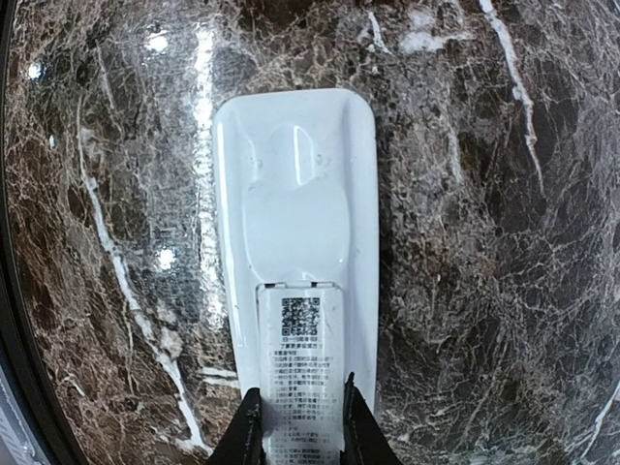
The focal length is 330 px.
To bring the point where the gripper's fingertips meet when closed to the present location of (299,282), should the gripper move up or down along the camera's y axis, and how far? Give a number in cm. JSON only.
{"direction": "up", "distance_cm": 3.8}

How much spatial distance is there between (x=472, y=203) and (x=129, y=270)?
0.133m

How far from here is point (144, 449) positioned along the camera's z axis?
0.148m

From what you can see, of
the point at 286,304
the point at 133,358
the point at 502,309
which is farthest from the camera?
the point at 133,358

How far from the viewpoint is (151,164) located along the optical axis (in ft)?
0.369

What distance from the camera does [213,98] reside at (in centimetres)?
10.5

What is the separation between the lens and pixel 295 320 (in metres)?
0.089

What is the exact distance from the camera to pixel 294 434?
8.1 centimetres

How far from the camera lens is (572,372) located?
0.113 metres

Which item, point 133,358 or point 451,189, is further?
point 133,358

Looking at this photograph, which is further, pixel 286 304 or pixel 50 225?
pixel 50 225

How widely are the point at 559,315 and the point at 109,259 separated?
19.1 cm

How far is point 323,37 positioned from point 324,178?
51 mm

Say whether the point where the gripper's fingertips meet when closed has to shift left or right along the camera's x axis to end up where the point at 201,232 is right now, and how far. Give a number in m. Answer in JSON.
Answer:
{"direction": "left", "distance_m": 0.036}

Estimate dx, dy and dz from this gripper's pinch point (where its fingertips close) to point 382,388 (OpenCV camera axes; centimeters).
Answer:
(3.3, 1.1, 2.8)

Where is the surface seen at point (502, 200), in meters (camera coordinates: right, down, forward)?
(0.071, -0.012, 0.102)

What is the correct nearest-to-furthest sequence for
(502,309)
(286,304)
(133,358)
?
(286,304) < (502,309) < (133,358)

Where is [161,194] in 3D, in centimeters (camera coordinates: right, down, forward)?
(-5.1, -1.4, 11.4)

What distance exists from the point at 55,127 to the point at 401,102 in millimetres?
141

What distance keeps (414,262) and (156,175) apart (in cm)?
9.7

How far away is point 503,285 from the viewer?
0.108 m

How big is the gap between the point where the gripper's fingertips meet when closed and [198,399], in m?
0.066

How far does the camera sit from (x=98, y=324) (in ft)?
0.429

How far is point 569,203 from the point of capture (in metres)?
0.099

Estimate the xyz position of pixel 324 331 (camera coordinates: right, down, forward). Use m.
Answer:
(0.006, 0.027, 0.088)

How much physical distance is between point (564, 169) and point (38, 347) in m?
0.270

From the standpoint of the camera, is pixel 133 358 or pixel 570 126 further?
pixel 133 358
